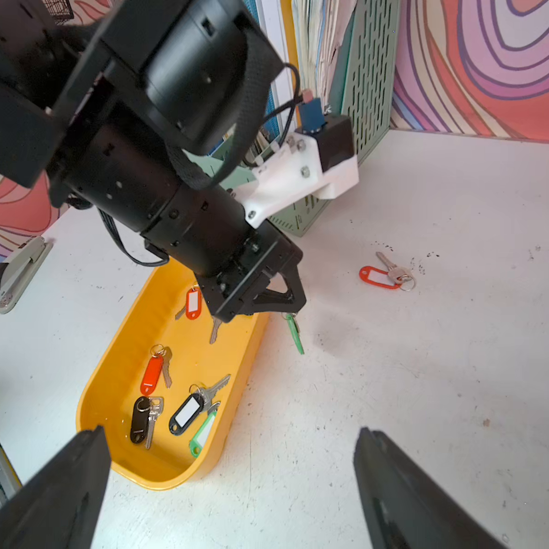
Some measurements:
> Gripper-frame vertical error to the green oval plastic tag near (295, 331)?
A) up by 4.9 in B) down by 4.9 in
B) down by 4.9 in
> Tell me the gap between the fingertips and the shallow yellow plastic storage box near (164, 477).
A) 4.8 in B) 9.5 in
B) 9.5 in
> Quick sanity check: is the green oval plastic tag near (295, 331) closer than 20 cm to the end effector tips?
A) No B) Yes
A) No
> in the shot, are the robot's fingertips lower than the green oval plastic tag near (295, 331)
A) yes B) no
A) yes
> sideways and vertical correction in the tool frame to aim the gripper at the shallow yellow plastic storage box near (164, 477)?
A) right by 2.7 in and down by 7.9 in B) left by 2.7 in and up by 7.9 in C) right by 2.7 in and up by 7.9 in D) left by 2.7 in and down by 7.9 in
D) left by 2.7 in and down by 7.9 in
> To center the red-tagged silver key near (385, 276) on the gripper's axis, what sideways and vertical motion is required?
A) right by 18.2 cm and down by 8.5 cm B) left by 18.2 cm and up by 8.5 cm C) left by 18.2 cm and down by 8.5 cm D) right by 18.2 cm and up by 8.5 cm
A) right by 18.2 cm and down by 8.5 cm
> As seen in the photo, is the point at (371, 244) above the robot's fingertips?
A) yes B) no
A) yes
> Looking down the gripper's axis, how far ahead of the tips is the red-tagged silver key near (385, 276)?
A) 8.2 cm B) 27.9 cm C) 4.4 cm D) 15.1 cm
B) 27.9 cm
